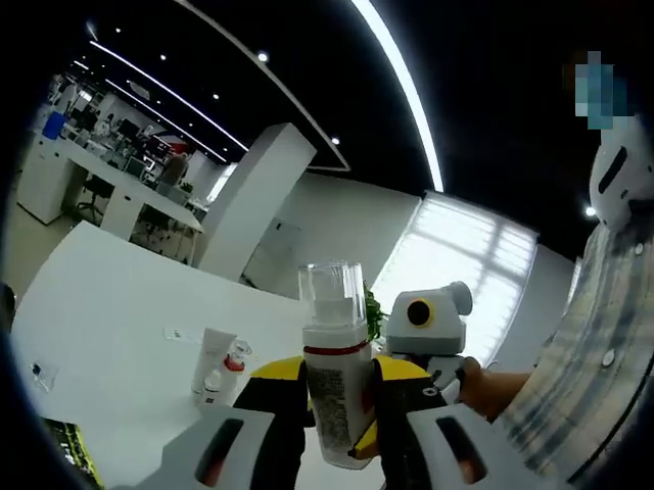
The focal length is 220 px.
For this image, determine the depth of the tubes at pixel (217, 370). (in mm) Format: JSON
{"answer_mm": 298}
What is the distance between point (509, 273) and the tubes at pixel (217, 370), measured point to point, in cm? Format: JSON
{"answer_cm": 270.1}
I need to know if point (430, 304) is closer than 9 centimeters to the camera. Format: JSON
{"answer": false}
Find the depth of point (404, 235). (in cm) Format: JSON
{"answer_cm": 265.6}
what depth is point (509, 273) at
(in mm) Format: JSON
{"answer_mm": 1889}
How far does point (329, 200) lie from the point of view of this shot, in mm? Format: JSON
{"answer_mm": 3400}
